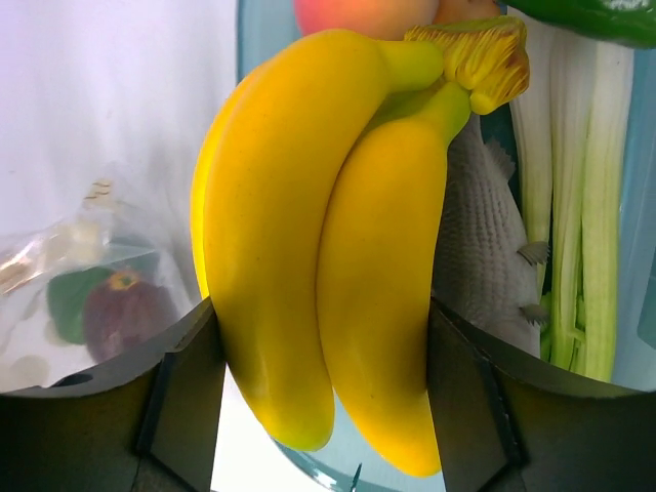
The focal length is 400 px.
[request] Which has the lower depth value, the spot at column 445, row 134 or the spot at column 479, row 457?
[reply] the spot at column 479, row 457
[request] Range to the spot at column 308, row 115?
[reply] 10.4 cm
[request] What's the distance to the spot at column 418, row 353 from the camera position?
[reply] 12.1 cm
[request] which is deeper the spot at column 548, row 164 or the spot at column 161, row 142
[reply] the spot at column 161, row 142
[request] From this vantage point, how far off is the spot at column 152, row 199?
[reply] 37.0 cm
